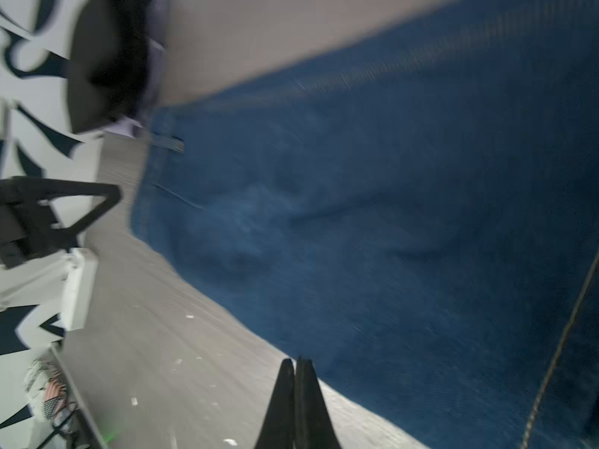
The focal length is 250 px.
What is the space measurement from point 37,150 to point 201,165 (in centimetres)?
48.0

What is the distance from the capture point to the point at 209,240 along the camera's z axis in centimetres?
28.4

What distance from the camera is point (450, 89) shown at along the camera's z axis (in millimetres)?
175

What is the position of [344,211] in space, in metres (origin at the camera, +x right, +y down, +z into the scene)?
(0.035, -0.010, 0.195)

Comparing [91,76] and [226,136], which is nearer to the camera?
[226,136]

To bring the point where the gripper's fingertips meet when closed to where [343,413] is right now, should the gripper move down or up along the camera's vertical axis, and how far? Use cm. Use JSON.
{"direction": "down", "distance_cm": 8.6}

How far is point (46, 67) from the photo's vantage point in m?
0.514

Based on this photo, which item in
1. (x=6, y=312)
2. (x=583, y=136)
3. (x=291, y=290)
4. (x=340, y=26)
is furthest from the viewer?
(x=6, y=312)

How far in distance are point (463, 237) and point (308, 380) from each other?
0.423 feet

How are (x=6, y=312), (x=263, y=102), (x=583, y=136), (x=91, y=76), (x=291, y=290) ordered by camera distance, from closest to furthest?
(x=583, y=136), (x=291, y=290), (x=263, y=102), (x=91, y=76), (x=6, y=312)

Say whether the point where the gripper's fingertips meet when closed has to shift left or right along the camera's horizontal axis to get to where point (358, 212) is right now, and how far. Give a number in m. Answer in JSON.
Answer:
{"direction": "right", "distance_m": 0.043}

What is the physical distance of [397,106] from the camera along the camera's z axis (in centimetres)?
19.4

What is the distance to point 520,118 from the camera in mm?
151

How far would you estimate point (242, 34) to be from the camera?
32.1 cm

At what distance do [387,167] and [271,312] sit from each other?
0.489 feet

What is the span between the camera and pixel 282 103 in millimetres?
261

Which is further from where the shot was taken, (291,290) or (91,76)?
(91,76)

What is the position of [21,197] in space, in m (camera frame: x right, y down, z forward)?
(-0.232, -0.021, 0.214)

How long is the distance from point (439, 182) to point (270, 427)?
6.52 inches

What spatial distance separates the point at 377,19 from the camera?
216mm

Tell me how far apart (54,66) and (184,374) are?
2.055 feet

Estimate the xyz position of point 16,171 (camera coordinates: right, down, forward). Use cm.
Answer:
(-56.4, -9.9, 51.3)

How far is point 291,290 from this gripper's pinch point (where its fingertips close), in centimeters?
11.7

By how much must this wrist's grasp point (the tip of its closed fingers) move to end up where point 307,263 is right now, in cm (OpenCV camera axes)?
(0.4, -2.2, 10.9)

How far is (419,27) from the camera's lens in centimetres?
19.3

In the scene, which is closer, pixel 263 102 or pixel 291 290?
pixel 291 290

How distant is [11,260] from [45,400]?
490 millimetres
